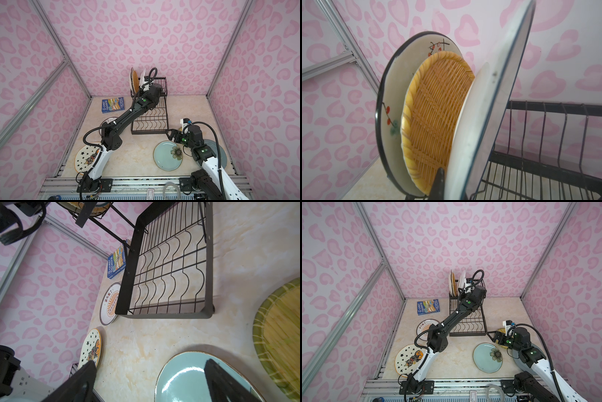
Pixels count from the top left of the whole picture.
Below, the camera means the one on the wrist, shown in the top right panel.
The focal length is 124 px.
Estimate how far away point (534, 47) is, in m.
0.237
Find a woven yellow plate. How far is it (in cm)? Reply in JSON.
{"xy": [437, 112], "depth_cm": 15.5}
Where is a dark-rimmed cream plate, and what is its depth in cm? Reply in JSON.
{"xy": [390, 100], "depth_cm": 10.7}
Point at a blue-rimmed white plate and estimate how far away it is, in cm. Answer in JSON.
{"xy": [485, 118], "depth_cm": 6.3}
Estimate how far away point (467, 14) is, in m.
0.262
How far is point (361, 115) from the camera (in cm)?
56.5
